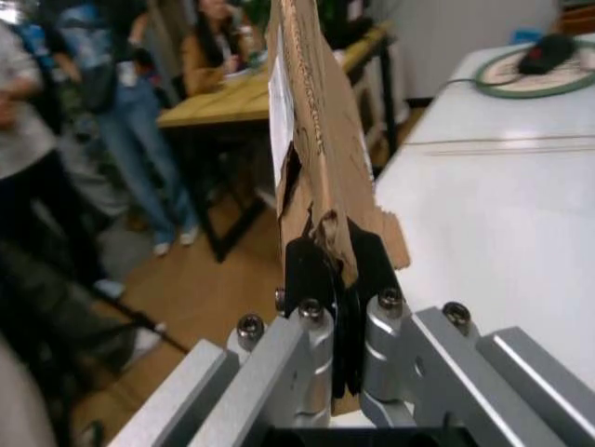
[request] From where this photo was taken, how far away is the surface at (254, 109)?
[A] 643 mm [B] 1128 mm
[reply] B
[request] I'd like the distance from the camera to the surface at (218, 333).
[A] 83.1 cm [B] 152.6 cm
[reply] B
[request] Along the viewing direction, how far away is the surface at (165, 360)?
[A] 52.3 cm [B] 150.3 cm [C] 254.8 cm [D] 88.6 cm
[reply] B
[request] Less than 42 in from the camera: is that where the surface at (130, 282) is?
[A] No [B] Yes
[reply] A
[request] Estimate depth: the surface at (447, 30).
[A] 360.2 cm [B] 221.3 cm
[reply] B
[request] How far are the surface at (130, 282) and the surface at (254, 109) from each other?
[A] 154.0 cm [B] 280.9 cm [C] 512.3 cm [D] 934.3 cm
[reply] A
